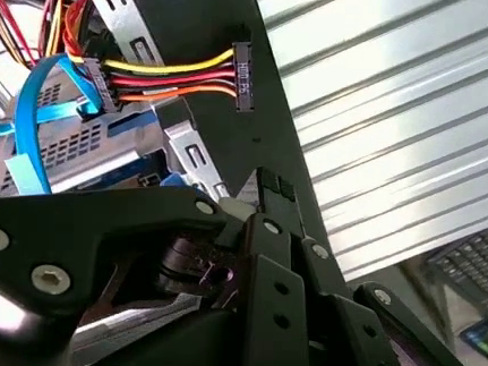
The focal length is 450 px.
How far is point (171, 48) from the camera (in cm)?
15.0
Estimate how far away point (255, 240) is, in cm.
11.0
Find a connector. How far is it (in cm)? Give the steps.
Location: (242, 48)
Opposite edges: (241, 42), (245, 111)
Size in the image = √((245 - 241)² + (111 - 42)²) = 69 px
True size ≈ 2.3 cm
Depth = focal length · true size / size in the image = 450 · 2.3 / 69 = 15.0 cm
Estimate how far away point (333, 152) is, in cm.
42.0
